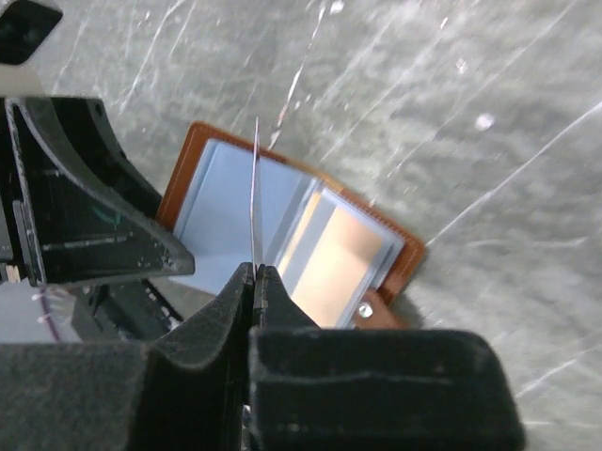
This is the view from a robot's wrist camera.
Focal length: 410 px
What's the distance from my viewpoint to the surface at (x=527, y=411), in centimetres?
18.7
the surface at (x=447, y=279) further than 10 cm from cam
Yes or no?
Yes.
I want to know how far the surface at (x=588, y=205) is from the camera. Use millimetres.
172
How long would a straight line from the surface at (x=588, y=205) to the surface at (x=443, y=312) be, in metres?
0.078
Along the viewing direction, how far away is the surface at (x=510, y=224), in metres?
0.189
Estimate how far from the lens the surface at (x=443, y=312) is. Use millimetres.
208
